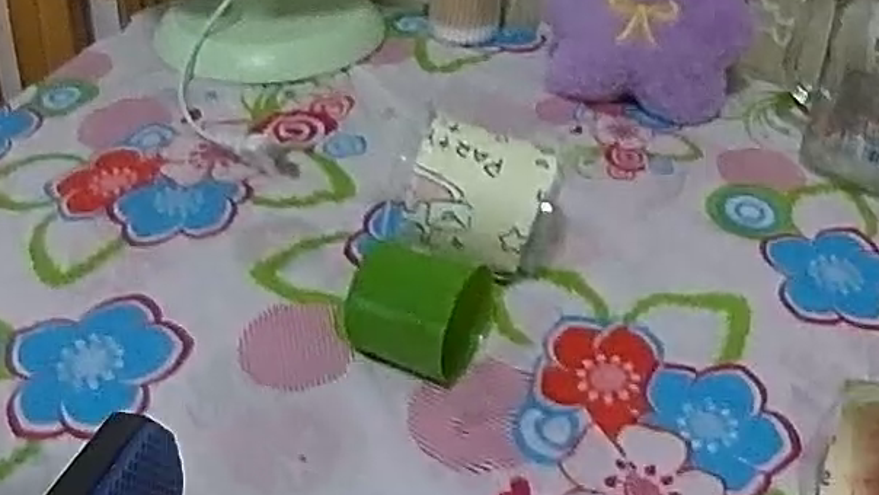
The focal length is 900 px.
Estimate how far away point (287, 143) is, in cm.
52.3
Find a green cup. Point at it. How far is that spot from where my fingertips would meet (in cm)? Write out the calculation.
Where the fingertips would meet: pixel (556, 415), depth ≈ 12.9 cm
Green cup: pixel (414, 312), depth ≈ 35.1 cm
Forward = object depth - fingertip depth = 35.1 - 12.9 = 22.2 cm
Right of the fingertips ≈ -5.5 cm
Down from the fingertips ≈ 2.1 cm
Total distance = √(forward² + right² + down²) = √(22.2² + (-5.5)² + 2.1²) = 23.0 cm
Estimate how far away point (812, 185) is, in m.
0.54
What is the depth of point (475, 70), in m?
0.63
